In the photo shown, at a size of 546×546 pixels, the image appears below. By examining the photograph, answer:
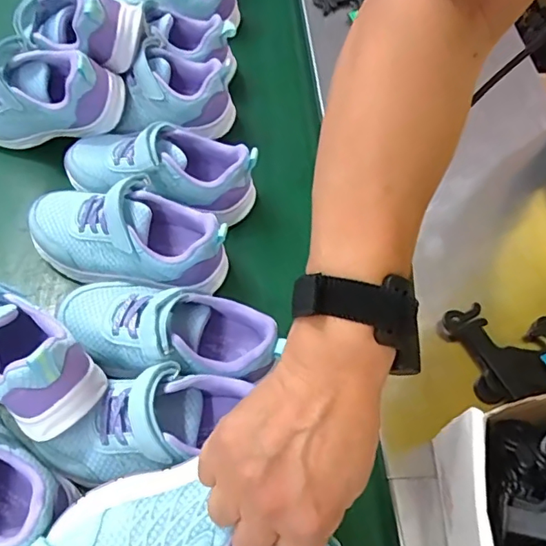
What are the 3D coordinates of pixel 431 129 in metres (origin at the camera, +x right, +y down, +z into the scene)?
(0.079, -0.073, 0.270)

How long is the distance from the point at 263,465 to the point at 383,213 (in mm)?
137

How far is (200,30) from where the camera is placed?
1.830ft

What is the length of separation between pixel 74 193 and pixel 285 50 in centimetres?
34.2

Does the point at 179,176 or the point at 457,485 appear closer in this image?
the point at 457,485

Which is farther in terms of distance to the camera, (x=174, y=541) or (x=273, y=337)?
(x=273, y=337)

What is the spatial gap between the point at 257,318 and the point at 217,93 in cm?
24.2

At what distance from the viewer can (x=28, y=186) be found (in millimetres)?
497

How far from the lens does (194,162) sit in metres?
0.486

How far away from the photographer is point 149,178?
42.3cm

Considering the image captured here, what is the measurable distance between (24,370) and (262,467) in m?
0.156

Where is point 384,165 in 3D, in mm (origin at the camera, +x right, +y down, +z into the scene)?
(55, -53, 262)

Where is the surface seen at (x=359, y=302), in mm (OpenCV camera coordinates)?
(42, 14, 259)

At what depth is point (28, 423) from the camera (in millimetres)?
323

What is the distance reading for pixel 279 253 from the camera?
1.550ft

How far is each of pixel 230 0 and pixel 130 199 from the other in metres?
0.332

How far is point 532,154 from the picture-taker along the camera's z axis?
0.556m

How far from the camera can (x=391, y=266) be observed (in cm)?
26.3

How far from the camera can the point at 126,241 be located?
0.402m

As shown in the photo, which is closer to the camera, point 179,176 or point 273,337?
point 273,337

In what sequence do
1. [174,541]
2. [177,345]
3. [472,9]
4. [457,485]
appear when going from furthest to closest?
[177,345]
[457,485]
[174,541]
[472,9]

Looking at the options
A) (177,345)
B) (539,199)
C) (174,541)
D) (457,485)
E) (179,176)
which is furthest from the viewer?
(539,199)

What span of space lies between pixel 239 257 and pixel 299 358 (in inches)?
8.23
